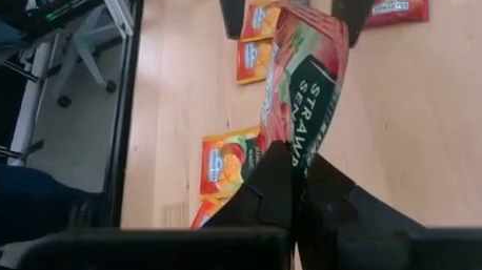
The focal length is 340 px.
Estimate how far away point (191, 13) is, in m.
0.464
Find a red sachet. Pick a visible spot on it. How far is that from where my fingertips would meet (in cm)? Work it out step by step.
Where the fingertips would meet: pixel (289, 160), depth: about 10.9 cm
Red sachet: pixel (309, 52), depth: about 9.5 cm
Ahead = object depth - fingertip depth = 9.5 - 10.9 = -1.4 cm
Right of the fingertips: about 0.4 cm
Down from the fingertips: about -3.3 cm
Distance = sqrt(ahead^2 + right^2 + down^2) = sqrt((-1.4)^2 + 0.4^2 + (-3.3)^2) = 3.6 cm
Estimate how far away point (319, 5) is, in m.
0.368
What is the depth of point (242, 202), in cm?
6.8
